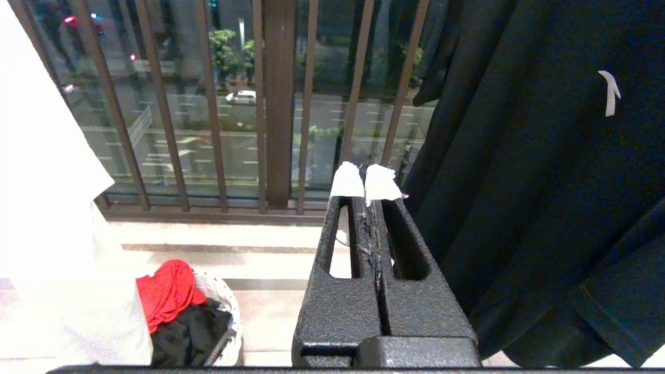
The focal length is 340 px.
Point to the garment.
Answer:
(46, 197)

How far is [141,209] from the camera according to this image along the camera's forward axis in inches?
46.78

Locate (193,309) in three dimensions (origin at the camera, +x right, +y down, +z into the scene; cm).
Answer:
(-35.3, 30.2, 84.4)

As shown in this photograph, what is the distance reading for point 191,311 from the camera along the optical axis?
841 millimetres

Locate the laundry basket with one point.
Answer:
[228, 322]

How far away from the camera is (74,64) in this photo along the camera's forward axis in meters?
0.862

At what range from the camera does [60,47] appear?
83.2 centimetres

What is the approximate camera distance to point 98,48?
0.841 metres

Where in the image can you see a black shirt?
(545, 182)

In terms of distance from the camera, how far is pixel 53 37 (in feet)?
2.677

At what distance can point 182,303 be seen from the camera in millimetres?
834

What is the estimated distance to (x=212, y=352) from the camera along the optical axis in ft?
2.393
